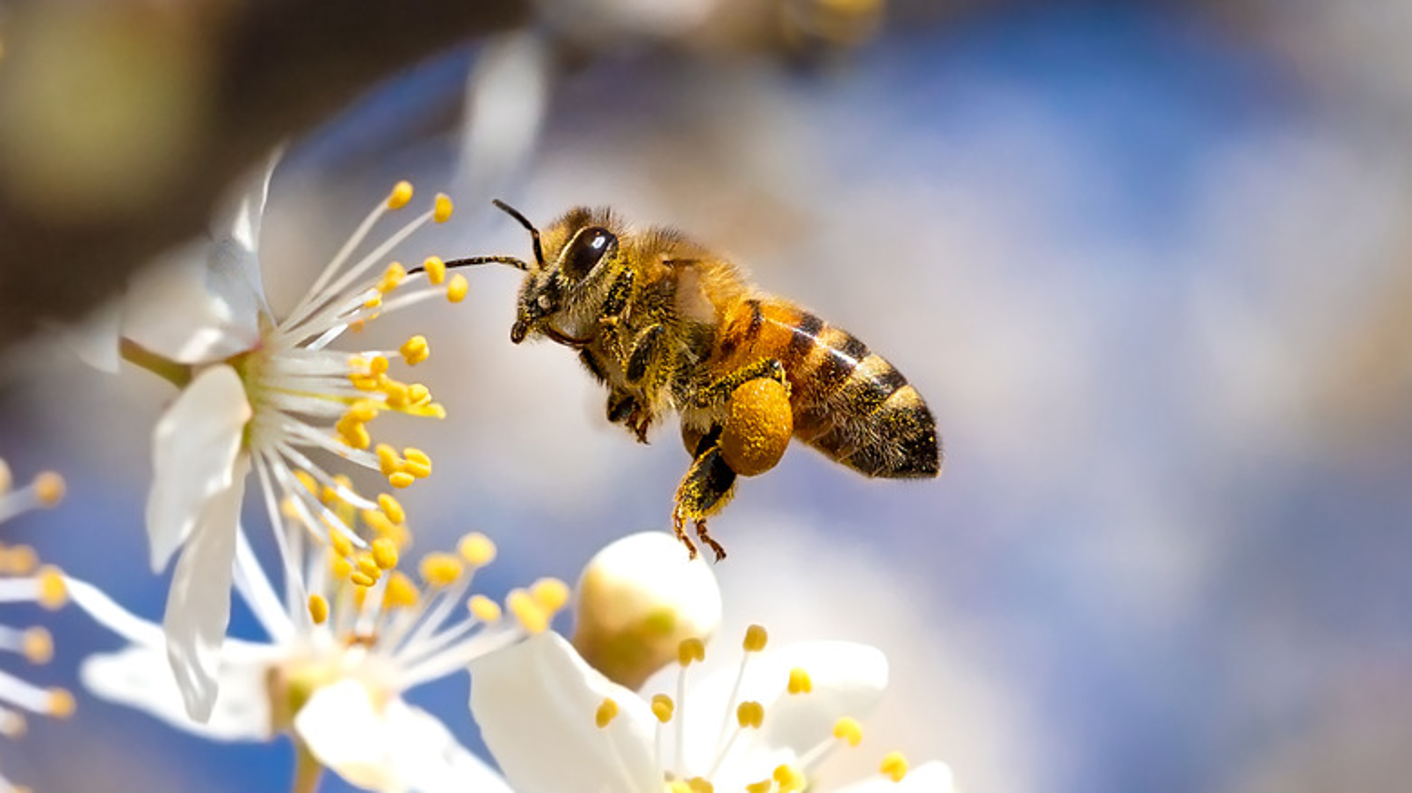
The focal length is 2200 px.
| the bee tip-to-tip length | 16 millimeters |
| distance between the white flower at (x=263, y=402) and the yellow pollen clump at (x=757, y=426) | 14 millimeters |
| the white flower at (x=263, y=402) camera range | 61 millimeters |
